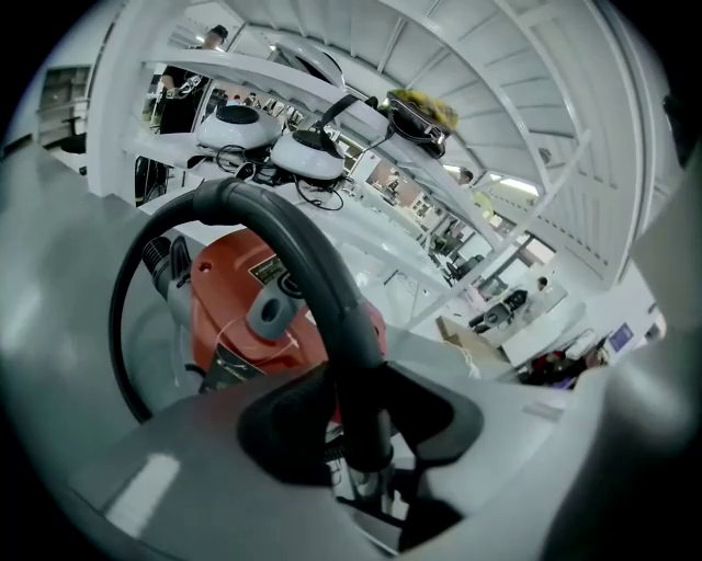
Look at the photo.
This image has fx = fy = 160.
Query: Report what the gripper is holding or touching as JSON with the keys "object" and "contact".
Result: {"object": "black curved tube", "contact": true}
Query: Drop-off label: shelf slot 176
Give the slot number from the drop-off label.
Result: Slot 176
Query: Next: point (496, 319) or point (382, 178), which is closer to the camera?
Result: point (496, 319)
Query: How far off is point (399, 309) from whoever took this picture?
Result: around 53.6 inches
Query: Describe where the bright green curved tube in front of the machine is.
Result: The curved tube in front of the machine is black, not green, and it arches up from between the gripper's fingers.
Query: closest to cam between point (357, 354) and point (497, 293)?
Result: point (357, 354)
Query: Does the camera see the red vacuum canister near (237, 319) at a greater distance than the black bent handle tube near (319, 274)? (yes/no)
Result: yes
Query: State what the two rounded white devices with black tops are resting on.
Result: They are resting on a white shelf.
